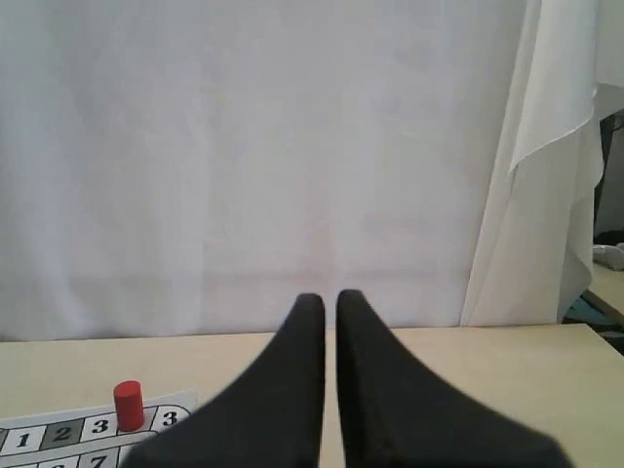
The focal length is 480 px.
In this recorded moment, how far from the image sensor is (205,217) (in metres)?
0.793

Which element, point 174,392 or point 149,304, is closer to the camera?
point 174,392

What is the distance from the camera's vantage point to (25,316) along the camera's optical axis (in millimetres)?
832

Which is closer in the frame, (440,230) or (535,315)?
(440,230)

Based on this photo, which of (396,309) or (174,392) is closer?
(174,392)

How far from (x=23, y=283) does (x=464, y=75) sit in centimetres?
79.0

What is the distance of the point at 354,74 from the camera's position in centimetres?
73.1

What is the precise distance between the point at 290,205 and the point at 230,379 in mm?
289

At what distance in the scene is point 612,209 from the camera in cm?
166.0

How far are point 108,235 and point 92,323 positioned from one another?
0.172m

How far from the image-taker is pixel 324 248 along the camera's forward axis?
0.828m

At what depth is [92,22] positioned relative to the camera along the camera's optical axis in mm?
680

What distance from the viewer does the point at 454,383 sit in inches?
29.23

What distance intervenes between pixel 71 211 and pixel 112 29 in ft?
0.948

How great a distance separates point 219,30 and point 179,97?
0.113 m

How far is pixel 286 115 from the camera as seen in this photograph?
0.744m

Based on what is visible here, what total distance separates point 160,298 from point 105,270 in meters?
0.102

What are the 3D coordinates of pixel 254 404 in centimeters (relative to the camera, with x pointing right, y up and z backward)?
(-0.8, -2.7, -6.8)

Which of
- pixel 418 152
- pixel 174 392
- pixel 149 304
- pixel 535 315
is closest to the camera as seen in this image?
pixel 174 392

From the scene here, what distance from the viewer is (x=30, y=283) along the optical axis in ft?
2.662

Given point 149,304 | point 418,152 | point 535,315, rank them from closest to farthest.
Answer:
point 418,152, point 149,304, point 535,315

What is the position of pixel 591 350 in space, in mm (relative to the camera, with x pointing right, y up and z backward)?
(481, -232, -832)

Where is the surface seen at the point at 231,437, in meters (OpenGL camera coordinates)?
(-0.009, -0.026, -0.058)
